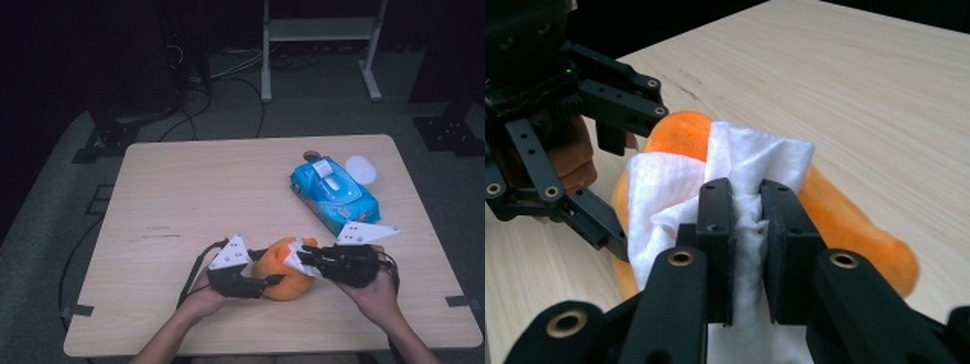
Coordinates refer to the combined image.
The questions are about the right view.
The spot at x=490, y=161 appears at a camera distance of 14 cm.
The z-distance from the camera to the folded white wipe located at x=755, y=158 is 12 cm.
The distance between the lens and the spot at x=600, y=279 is 23 cm.
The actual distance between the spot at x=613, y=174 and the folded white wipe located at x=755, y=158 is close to 23 cm.
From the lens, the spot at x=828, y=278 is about 6 cm away.
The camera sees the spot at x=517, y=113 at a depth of 16 cm.
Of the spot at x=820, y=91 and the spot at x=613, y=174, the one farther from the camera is the spot at x=820, y=91.
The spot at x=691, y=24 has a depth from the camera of 67 cm.
